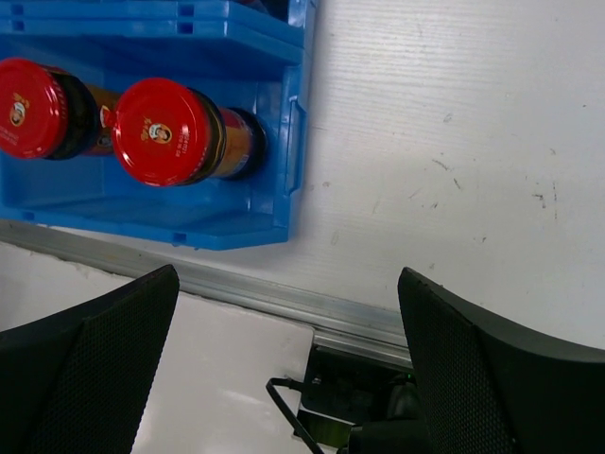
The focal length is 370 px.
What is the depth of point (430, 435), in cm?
11.0
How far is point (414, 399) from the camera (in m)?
0.31
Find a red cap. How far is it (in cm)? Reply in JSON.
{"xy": [32, 98], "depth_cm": 24.3}
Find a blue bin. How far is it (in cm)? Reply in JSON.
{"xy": [225, 49], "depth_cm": 25.9}
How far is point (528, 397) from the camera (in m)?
0.06
